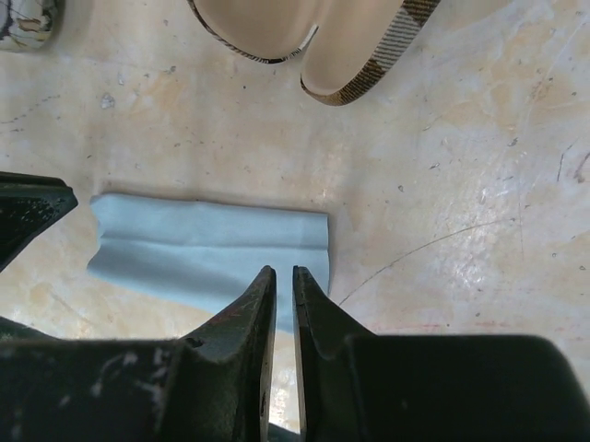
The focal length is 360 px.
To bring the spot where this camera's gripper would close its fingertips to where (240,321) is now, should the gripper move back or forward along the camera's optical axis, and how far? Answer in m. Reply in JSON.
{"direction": "back", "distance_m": 0.060}

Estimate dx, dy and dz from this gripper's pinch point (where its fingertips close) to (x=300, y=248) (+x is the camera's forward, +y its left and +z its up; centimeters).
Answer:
(3.6, -0.7, 0.8)

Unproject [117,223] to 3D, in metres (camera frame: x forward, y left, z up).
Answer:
(0.211, 0.104, 0.000)

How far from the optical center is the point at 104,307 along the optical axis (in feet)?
0.757

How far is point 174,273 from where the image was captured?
21.0 centimetres

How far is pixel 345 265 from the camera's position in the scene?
0.184m

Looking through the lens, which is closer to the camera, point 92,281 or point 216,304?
point 216,304

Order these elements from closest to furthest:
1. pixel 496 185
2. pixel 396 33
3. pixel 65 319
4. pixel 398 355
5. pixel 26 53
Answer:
1. pixel 398 355
2. pixel 396 33
3. pixel 496 185
4. pixel 26 53
5. pixel 65 319

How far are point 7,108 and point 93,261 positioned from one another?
4.17 inches

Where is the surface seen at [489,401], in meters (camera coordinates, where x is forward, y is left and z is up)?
(0.031, -0.017, -0.015)

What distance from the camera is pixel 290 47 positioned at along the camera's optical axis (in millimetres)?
160

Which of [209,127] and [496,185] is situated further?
[209,127]

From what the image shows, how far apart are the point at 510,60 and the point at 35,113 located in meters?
0.251

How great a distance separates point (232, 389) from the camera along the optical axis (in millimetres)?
49

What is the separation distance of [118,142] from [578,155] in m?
0.224

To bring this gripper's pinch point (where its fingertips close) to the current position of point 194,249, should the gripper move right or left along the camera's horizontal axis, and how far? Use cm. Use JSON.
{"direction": "left", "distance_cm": 5.2}

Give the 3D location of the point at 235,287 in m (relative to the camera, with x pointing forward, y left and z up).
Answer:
(0.201, 0.033, -0.035)

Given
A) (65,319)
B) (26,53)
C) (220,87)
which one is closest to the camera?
(220,87)

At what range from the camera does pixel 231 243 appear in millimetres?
196

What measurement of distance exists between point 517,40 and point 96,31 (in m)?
0.204

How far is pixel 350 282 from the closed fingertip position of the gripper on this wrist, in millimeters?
50

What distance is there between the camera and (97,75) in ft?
0.644

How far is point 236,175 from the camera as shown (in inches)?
7.42

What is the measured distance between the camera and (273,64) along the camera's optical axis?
17.2 centimetres

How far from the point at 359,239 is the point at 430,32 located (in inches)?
3.83

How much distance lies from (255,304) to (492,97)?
13.2 cm

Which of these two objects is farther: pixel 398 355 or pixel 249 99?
pixel 249 99
